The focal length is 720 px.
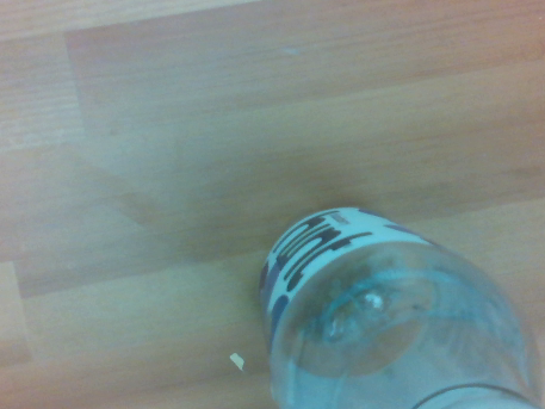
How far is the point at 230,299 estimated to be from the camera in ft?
0.983

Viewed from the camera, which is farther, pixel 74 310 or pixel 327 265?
pixel 74 310

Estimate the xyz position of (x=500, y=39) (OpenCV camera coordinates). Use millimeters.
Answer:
(94, -68, 301)

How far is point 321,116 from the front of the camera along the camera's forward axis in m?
0.297

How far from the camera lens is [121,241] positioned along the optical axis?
29.4cm

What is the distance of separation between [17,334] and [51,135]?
0.268ft

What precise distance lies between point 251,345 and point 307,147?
8.6 cm

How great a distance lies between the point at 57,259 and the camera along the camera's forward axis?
0.960 feet

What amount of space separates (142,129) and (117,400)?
0.112m

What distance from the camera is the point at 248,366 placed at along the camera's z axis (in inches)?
11.92

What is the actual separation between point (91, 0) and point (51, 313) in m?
0.126

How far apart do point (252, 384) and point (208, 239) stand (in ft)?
0.210

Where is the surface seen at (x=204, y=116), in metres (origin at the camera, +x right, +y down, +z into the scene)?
(-0.028, -0.036, 0.293)

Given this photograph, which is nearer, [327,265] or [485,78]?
[327,265]

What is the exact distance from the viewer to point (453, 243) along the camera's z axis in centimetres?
30.6

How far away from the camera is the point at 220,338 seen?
30.1 cm

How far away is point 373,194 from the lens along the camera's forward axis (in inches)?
11.85

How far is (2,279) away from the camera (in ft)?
0.956

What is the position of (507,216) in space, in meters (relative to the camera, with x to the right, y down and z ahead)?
(0.099, 0.005, 0.306)

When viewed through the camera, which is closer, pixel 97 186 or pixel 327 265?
pixel 327 265

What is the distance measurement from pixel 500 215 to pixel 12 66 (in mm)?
208
